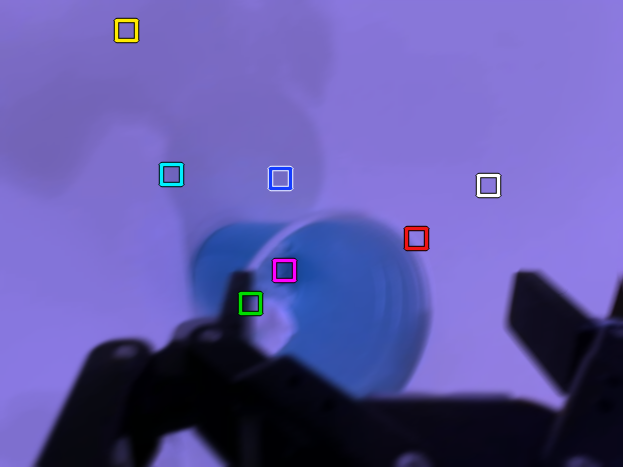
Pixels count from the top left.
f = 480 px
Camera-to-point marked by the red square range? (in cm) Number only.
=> 35.0
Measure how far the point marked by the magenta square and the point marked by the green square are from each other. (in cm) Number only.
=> 15.0
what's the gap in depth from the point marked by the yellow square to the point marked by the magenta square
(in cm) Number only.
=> 4.9
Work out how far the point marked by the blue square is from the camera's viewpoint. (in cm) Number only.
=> 28.9
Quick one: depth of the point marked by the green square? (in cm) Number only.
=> 13.9
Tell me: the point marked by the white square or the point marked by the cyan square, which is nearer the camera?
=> point marked by the cyan square
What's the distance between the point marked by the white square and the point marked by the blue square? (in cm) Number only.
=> 18.0
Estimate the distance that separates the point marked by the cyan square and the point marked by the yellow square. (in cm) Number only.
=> 7.6
